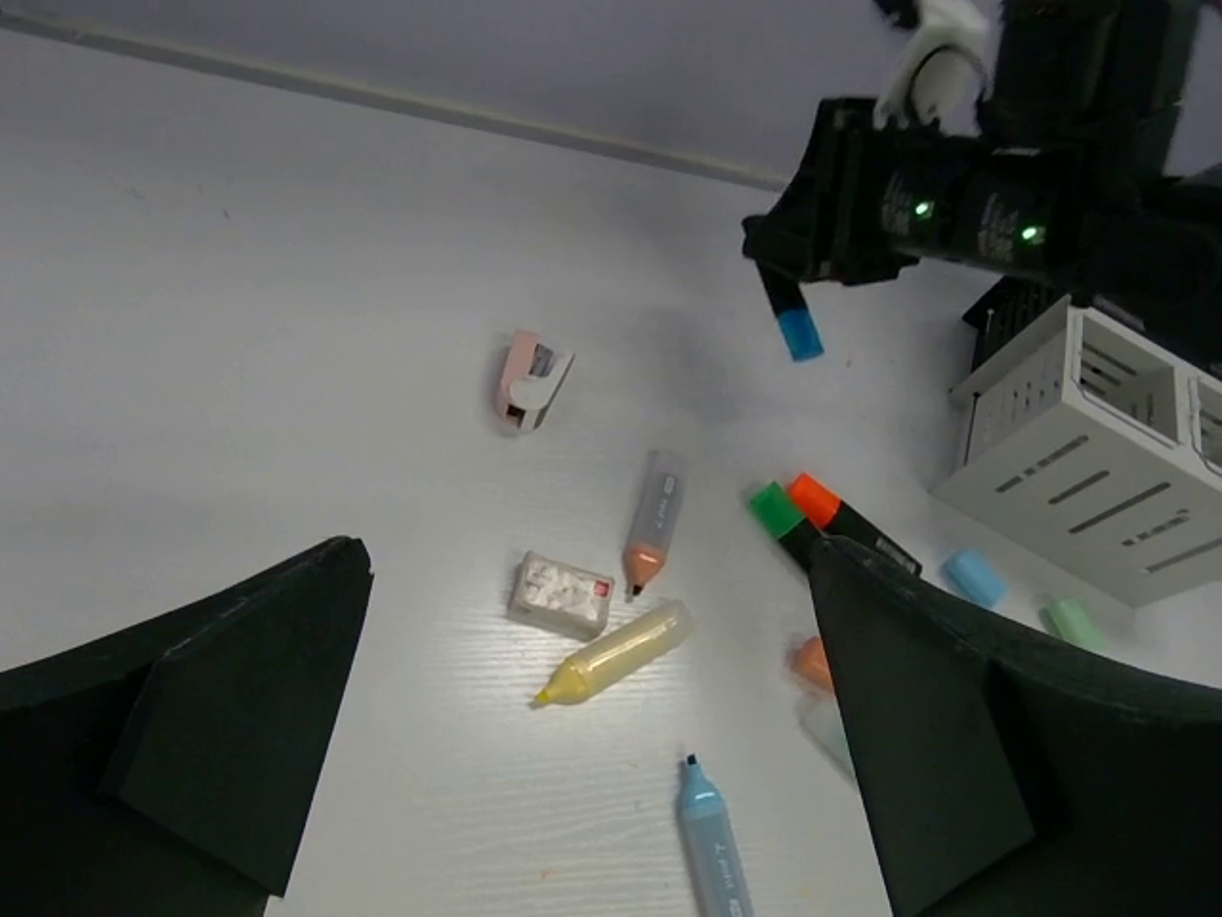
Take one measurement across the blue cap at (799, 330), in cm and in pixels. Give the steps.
Physical size ≈ 3.3 cm
Opposite edges: (791, 310), (810, 358)
Size in pixels = sqrt((810 - 791)^2 + (358 - 310)^2) = 52 px
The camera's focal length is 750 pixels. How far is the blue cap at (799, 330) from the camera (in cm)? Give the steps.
Distance = focal length * physical size / size in pixels = 750 * 3.3 / 52 = 47.6 cm
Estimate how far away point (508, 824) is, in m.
0.358
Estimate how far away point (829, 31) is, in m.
0.607
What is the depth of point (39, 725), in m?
0.067
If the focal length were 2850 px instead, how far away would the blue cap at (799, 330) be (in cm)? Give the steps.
Distance = focal length * physical size / size in pixels = 2850 * 3.3 / 52 = 180.9 cm
